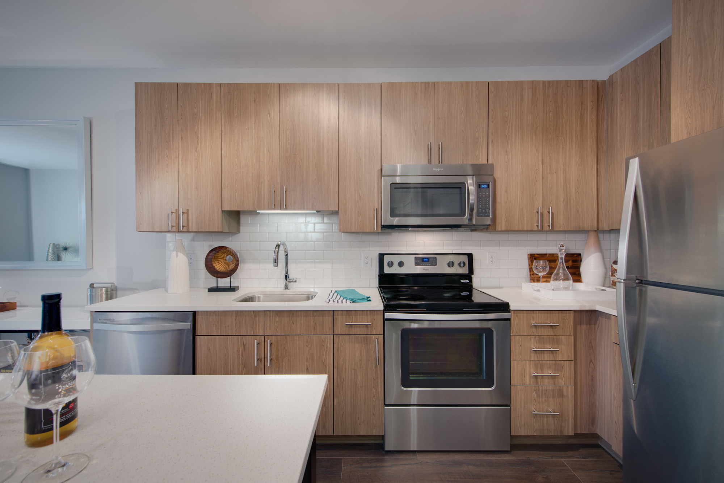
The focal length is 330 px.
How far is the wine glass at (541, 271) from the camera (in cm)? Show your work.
Edge pixels: (541, 259), (541, 282)
True span ≈ 15.6 cm
Span in the image = 282 − 259 = 23 px
Distance from the camera = focal length × true span / span in the image = 330 × 15.6 / 23 = 223.8 cm
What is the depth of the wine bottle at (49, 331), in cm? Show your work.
Edge pixels: (49, 293), (48, 444)
True span ≈ 28.3 cm
Span in the image = √((49 − 48)² + (444 − 293)²) = 151 px
Distance from the camera = focal length × true span / span in the image = 330 × 28.3 / 151 = 61.8 cm
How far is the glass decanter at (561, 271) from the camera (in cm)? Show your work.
Edge pixels: (561, 243), (561, 290)
True span ≈ 31.9 cm
Span in the image = 290 − 243 = 47 px
Distance from the camera = focal length × true span / span in the image = 330 × 31.9 / 47 = 224.0 cm
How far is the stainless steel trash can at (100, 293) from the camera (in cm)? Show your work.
Edge pixels: (87, 293), (117, 293)
True span ≈ 23.1 cm
Span in the image = 117 − 87 = 30 px
Distance from the camera = focal length × true span / span in the image = 330 × 23.1 / 30 = 254.1 cm
